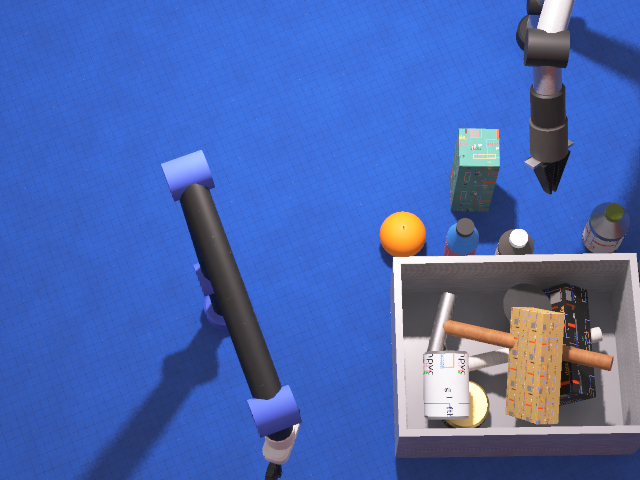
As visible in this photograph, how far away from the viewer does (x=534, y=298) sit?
2.285m

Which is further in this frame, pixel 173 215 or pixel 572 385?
pixel 173 215

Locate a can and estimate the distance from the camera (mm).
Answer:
[446,384], 2185 mm

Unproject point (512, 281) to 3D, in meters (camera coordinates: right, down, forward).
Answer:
(0.330, 0.071, 2.330)

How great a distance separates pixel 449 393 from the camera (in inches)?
85.97

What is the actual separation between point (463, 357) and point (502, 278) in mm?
186

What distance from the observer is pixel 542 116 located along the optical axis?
6.855 feet

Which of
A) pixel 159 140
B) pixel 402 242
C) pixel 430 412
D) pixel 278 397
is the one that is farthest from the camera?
pixel 159 140

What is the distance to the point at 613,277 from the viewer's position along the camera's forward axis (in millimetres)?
2317

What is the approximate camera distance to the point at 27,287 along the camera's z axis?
7.919 feet

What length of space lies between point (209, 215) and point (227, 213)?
60.2 centimetres

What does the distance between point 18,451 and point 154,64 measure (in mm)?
763

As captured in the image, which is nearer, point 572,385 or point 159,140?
point 572,385

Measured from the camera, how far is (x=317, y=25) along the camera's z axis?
2.588 metres

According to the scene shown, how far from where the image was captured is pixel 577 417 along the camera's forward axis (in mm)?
2312

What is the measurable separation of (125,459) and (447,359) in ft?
1.889

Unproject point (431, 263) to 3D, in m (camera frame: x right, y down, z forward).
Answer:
(0.184, 0.039, 2.238)

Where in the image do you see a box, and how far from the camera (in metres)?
(535, 365), 2.171 metres

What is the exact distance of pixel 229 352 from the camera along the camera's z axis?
236.6 cm
